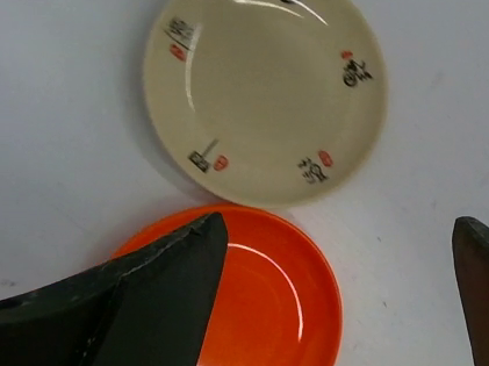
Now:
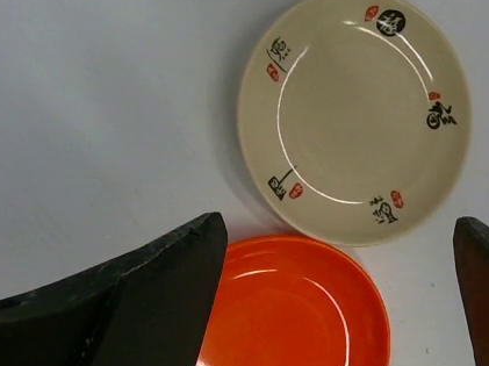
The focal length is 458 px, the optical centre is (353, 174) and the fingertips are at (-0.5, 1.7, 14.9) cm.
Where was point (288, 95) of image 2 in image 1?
[196, 72]
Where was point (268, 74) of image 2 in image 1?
[173, 55]
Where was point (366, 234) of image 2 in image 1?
[298, 195]
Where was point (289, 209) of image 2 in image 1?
[216, 181]
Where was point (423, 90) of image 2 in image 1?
[334, 50]
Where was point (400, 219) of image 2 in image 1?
[330, 177]
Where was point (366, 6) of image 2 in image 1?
out of view
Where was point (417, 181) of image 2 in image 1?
[342, 139]
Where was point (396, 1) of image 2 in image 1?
out of view
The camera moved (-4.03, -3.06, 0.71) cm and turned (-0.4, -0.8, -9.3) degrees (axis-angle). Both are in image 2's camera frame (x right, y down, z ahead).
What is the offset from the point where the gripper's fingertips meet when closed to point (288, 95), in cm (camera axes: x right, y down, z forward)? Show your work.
Same point in image 1: (196, 72)
Lens distortion: small
With the camera's turn undone = (196, 72) rotated by (0.4, 0.8, 9.3) degrees = (222, 46)
Shift in x = 222 - 288 = -66 px
Pixels from centre = 222 - 353 = -131 px
Depth = (focal length * move right - pixels from centre * move ahead) / shift = (458 * (-4.03) - (-131) * 0.71) / (-66) = (-1845.74 - (-93.01)) / (-66) = -1752.73 / (-66) = 26.6 cm
Right of the camera = (x - centre x) * depth / focal length = (288 - 353) * 26.6 / 458 = -3.8 cm
Down from the camera = (y - centre y) * depth / focal length = (95 - 174) * 26.6 / 458 = -4.6 cm
Offset = (right, down, depth) - fingertips = (-3.8, -4.6, 26.6) - (-0.5, 1.7, 14.9) = (-3.3, -6.3, 11.7) cm
Would closing now pinch that exact spot? no
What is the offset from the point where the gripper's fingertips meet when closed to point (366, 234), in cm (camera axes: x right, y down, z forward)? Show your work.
Same point in image 1: (298, 195)
Lens distortion: small
With the camera's turn undone = (298, 195) rotated by (0.4, 0.8, 9.3) degrees = (302, 183)
Shift in x = 302 - 366 = -64 px
Pixels from centre = 302 - 353 = -51 px
Depth = (focal length * move right - pixels from centre * move ahead) / shift = (458 * (-4.03) - (-51) * 0.71) / (-64) = (-1845.74 - (-36.21)) / (-64) = -1809.53 / (-64) = 28.3 cm
Right of the camera = (x - centre x) * depth / focal length = (366 - 353) * 28.3 / 458 = 0.8 cm
Down from the camera = (y - centre y) * depth / focal length = (234 - 174) * 28.3 / 458 = 3.7 cm
Offset = (right, down, depth) - fingertips = (0.8, 3.7, 28.3) - (-0.5, 1.7, 14.9) = (1.3, 2.0, 13.4) cm
Would closing now pinch that exact spot? no
